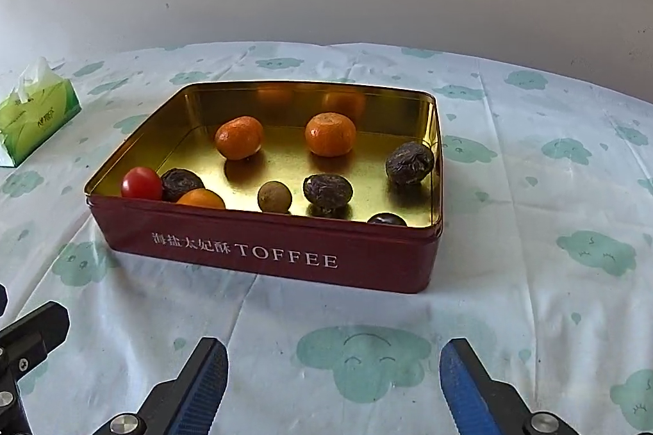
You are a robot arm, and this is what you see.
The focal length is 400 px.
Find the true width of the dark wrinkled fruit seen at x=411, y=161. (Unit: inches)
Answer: About 1.4 in
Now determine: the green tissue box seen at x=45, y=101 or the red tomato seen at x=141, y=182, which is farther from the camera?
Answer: The green tissue box
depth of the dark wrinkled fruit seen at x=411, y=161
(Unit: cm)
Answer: About 28.0 cm
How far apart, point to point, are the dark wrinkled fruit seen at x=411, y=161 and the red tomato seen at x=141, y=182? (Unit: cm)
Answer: About 19.2 cm
